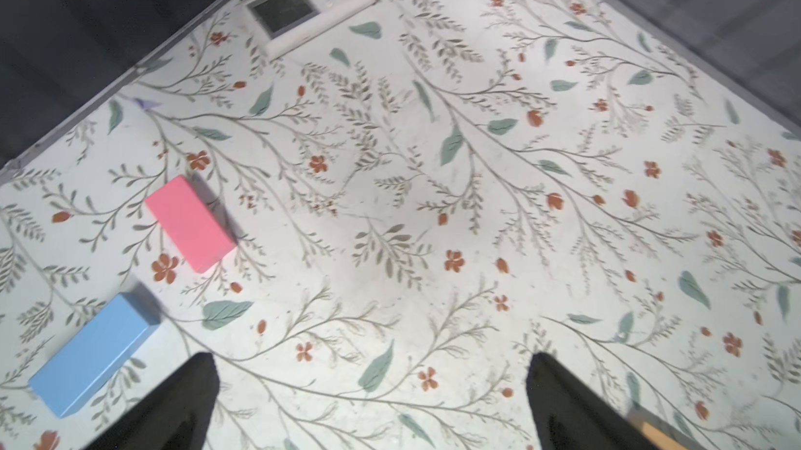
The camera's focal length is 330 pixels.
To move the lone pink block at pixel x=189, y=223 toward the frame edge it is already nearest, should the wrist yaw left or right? Right
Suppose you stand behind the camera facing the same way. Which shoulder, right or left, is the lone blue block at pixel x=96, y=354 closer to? Left
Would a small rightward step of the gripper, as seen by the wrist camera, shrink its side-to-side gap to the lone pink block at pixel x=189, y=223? No
